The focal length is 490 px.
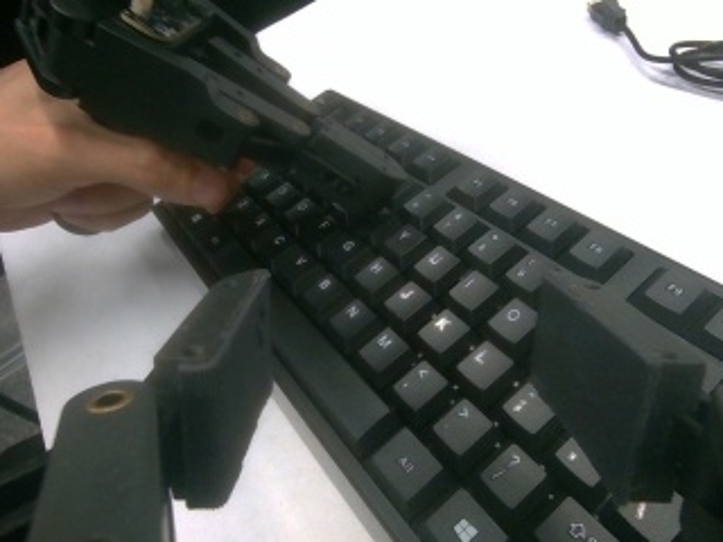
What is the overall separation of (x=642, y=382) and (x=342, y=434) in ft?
0.349

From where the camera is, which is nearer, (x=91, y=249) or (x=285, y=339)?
(x=285, y=339)

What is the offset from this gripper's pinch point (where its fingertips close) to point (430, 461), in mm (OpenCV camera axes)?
(12, 49, 30)

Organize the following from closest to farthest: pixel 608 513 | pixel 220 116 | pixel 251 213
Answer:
1. pixel 608 513
2. pixel 220 116
3. pixel 251 213

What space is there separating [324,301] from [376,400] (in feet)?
0.156

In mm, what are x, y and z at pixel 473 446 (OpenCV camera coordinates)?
(32, 50, 141)

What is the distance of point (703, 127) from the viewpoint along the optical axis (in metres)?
0.231

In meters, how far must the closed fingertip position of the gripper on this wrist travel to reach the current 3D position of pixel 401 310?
0.066

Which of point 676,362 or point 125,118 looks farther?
point 125,118

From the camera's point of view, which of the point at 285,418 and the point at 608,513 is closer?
the point at 608,513

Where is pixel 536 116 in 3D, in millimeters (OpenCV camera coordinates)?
(95, -84, 266)

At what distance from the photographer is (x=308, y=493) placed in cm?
16.5

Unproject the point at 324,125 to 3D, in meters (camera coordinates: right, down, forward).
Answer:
(-0.015, -0.058, 0.195)

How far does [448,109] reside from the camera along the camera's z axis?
290mm

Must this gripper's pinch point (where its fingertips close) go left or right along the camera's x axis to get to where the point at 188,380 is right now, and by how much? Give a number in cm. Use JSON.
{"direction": "left", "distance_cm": 3.1}

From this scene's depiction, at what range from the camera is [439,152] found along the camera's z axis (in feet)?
0.745

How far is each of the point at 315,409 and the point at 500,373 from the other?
63mm

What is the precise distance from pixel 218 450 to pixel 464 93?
10.85 inches

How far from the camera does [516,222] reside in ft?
0.627

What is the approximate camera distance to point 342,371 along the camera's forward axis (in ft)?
0.557

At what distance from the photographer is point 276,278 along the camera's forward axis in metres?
0.212

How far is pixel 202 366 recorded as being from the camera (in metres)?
0.066

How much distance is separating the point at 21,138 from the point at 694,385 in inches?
8.50

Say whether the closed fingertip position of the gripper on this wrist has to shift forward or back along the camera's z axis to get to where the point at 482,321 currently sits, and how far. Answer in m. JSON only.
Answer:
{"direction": "forward", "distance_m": 0.058}

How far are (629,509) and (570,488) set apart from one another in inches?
0.56

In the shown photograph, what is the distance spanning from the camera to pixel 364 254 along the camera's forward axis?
201 millimetres

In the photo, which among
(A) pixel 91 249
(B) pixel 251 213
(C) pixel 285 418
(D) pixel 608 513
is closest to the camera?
(D) pixel 608 513
